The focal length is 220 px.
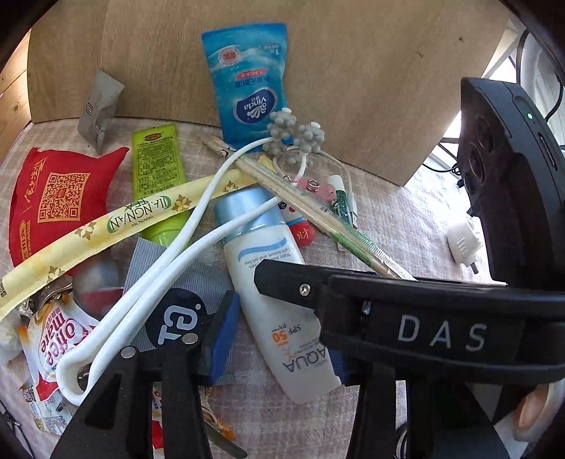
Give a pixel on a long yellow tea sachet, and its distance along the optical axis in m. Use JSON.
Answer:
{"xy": [117, 226], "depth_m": 0.090}

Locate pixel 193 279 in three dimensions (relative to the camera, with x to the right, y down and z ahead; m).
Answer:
(-0.051, 0.024, 0.118)

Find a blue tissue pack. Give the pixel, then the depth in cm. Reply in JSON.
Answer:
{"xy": [247, 81], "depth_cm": 13.8}

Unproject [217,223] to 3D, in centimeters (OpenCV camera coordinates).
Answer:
(-4.2, -1.0, 14.2)

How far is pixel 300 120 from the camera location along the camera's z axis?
186 mm

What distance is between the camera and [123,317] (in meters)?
0.070

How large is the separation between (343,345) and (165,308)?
0.304 feet

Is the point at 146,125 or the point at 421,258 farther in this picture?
the point at 421,258

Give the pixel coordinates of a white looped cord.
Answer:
[170,254]

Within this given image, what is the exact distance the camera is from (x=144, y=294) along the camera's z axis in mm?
79

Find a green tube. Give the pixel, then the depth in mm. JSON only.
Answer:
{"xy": [155, 173], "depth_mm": 141}

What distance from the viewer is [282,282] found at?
98mm

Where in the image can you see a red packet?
(53,191)

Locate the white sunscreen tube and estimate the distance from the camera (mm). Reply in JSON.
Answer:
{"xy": [264, 317], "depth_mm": 113}

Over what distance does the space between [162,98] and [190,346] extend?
21.6 centimetres

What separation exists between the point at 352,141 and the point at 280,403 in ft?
0.809

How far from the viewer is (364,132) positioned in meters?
0.196

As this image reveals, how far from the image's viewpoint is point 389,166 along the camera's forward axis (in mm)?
228

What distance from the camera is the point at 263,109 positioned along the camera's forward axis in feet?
0.529

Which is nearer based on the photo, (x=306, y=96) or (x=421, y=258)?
(x=306, y=96)

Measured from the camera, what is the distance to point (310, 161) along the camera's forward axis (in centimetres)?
21.3

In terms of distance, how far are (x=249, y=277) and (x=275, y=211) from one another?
0.047m
